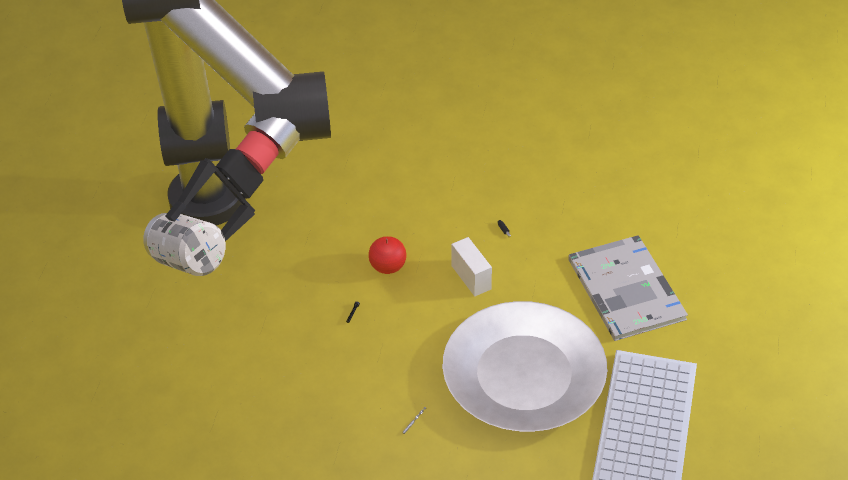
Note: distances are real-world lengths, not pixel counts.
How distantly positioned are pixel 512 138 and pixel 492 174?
104mm

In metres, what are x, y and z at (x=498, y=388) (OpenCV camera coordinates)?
(0.119, 0.237, 2.265)

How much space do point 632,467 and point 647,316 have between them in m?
0.30

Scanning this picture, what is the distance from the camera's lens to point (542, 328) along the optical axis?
234.1 cm

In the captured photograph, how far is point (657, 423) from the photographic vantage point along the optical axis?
2201 mm

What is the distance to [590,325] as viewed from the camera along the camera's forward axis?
2.35 meters

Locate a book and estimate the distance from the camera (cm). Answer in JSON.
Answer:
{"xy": [627, 288], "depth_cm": 239.1}

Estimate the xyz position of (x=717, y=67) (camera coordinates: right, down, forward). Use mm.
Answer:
(577, -339, 2793)

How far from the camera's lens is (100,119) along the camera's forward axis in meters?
2.72

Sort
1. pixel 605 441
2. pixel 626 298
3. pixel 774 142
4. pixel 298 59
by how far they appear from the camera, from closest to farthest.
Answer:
pixel 605 441 → pixel 626 298 → pixel 774 142 → pixel 298 59

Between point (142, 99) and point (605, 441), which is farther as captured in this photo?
point (142, 99)

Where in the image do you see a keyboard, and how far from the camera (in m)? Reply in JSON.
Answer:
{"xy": [645, 419], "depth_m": 2.207}

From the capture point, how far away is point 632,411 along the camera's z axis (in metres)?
2.21

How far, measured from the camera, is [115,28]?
2.91 metres

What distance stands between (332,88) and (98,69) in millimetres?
473

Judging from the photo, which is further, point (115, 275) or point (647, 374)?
point (115, 275)

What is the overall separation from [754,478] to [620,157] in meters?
0.71

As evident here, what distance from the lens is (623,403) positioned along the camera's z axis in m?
2.23

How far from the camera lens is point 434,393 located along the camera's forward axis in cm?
226.6
